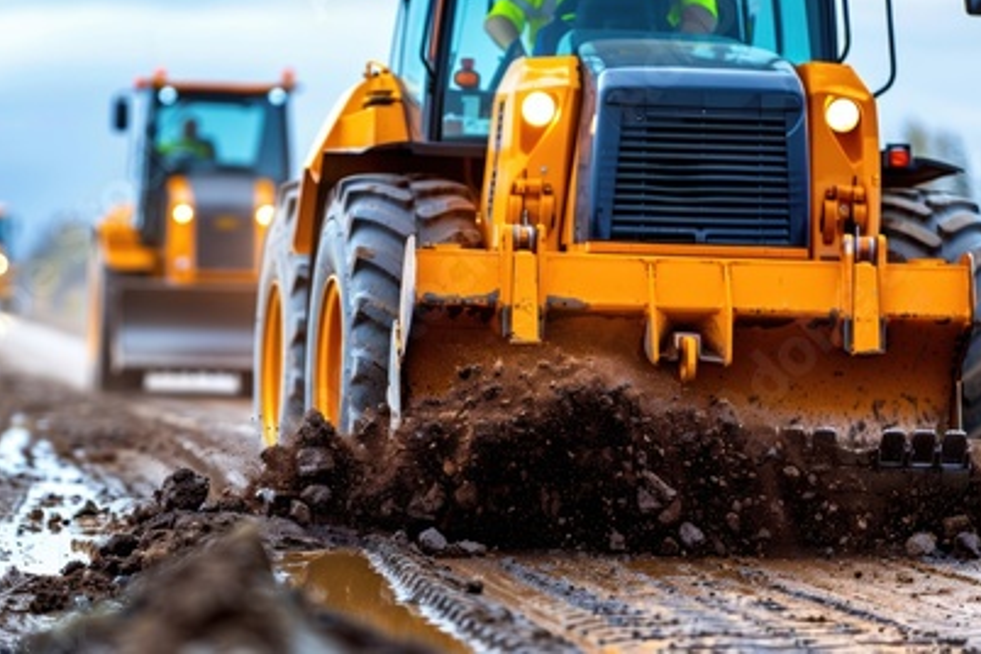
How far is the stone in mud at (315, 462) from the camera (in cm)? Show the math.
Opposite edges: (296, 462), (335, 462)
True size ≈ 15.4 cm
Size in pixels = 335 - 296 = 39 px
Focal length ≈ 3260 px
Distance from the camera = focal length · true size / size in pixels = 3260 · 15.4 / 39 = 1287.3 cm
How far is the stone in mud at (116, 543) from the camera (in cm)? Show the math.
Opposite edges: (103, 543), (136, 547)
True size ≈ 12.7 cm
Size in pixels = √((136 - 103)² + (547 - 543)²) = 33 px
Distance from the camera = focal length · true size / size in pixels = 3260 · 12.7 / 33 = 1254.6 cm
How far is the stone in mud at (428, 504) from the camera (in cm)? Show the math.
Opposite edges: (409, 502), (444, 502)
True size ≈ 13.5 cm
Size in pixels = 444 - 409 = 35 px
Distance from the camera = focal length · true size / size in pixels = 3260 · 13.5 / 35 = 1257.4 cm
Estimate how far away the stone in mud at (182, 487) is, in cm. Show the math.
Opposite edges: (155, 492), (209, 492)
True size ≈ 22.7 cm
Size in pixels = 209 - 155 = 54 px
Distance from the camera = focal length · true size / size in pixels = 3260 · 22.7 / 54 = 1370.4 cm
